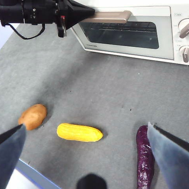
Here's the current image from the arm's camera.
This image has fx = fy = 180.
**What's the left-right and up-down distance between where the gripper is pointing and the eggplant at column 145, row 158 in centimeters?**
Right 11.8 centimetres, then down 18.9 centimetres.

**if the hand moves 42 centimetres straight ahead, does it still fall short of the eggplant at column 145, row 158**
No.

